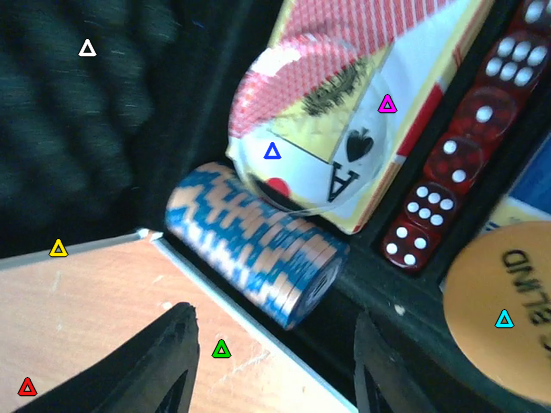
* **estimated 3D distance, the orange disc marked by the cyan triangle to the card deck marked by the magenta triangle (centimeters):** 6.9
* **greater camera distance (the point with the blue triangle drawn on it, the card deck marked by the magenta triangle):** point with the blue triangle drawn on it
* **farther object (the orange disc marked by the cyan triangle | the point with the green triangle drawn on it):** point with the green triangle drawn on it
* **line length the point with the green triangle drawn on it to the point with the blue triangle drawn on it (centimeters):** 12.4
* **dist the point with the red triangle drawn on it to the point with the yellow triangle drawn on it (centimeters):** 29.8
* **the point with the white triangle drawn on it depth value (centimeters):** 11.3
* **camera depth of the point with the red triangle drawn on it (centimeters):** 32.8
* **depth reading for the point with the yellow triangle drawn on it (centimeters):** 13.3
